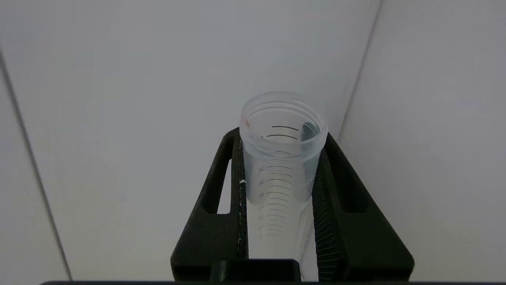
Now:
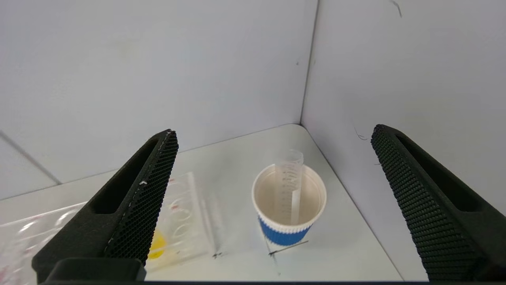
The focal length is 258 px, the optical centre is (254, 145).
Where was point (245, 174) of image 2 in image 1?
out of view
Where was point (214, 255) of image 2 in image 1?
out of view
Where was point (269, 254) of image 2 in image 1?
out of view
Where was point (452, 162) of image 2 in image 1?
out of view
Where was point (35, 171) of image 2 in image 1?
out of view
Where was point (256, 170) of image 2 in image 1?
out of view
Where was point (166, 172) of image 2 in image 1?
on the gripper
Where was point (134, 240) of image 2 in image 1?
on the gripper
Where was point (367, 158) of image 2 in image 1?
out of view
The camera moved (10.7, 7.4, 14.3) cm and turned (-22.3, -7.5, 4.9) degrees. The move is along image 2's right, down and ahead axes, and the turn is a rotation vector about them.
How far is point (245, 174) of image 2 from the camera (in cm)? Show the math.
Match in image 1: out of view, so can't triangulate
Depth ≈ 39.1 cm
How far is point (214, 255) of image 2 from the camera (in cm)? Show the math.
Match in image 1: out of view, so can't triangulate
Depth ≈ 31.4 cm
